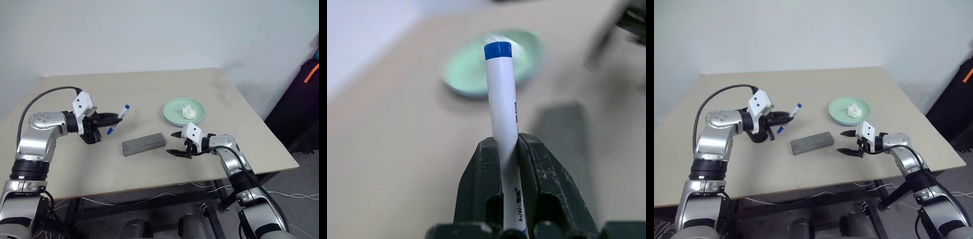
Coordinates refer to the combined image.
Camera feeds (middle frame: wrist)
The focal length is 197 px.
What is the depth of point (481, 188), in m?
0.06
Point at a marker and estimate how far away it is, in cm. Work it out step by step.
Location: (502, 114)
Opposite edges: (493, 138), (517, 136)
Apparent span = √((517 − 493)² + (138 − 136)²) = 24 px
Actual span ≈ 1.2 cm
Depth = focal length × actual span ÷ apparent span = 197 × 1.2 ÷ 24 = 9.8 cm
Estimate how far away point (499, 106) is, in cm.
9.5
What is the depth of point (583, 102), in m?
0.27
